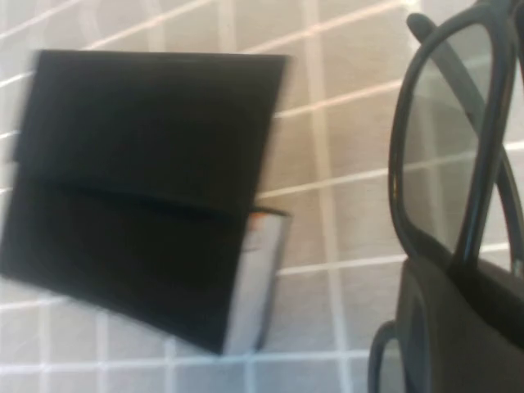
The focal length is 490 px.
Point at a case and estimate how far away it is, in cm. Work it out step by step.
Location: (140, 188)
Edges: (106, 308), (162, 53)
Apparent size = √((162 − 106)² + (308 − 53)²) = 261 px
Actual size ≈ 13.1 cm
Depth = focal length × actual size ÷ apparent size = 490 × 13.1 ÷ 261 = 24.6 cm
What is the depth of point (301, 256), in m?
0.24
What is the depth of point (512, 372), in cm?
7.0
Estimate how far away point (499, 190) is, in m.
0.20
